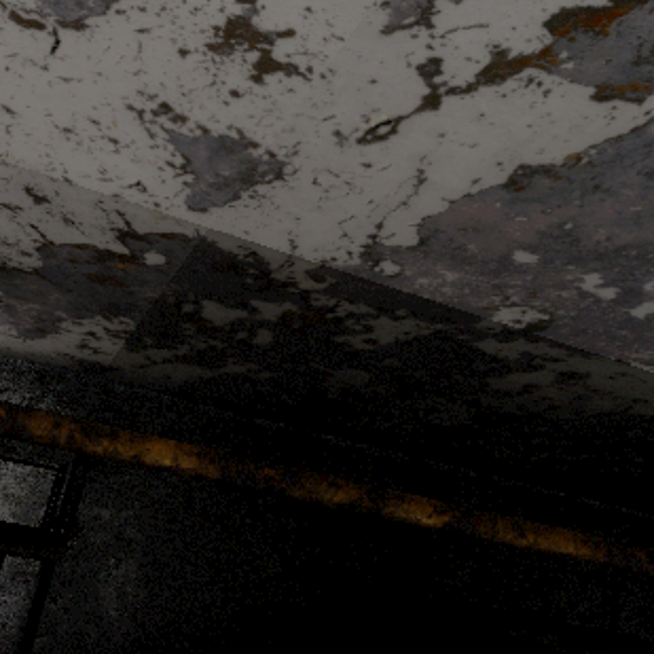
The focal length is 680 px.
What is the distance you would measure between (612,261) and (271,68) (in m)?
3.39

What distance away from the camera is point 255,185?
5.41 meters

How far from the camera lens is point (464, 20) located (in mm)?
3435

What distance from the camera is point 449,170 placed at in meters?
4.80

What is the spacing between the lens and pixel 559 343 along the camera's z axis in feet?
25.8

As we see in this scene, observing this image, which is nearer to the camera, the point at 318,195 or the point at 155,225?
the point at 318,195

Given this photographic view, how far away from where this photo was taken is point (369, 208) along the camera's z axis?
550 centimetres

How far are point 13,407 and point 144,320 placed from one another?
284 inches

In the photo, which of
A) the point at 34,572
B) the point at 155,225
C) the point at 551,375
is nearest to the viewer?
the point at 155,225

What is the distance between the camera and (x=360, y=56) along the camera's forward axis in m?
3.80

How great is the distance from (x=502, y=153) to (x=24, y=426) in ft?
11.2

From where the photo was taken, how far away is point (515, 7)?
3312 mm

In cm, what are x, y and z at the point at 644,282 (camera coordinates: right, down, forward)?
(276, -42, 605)

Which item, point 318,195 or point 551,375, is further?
point 551,375

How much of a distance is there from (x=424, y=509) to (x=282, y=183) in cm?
304

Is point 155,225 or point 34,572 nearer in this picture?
point 155,225

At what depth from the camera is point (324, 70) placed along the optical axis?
3.96 meters

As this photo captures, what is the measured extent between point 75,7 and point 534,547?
3.80 m

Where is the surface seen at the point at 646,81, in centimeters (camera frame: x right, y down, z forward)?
(174, -136, 369)

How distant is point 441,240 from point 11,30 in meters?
3.65

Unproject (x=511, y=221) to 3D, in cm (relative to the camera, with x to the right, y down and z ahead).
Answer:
(144, -86, 536)

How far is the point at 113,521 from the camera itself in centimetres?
1382

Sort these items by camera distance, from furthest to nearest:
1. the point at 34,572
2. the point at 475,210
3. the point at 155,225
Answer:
the point at 34,572, the point at 155,225, the point at 475,210
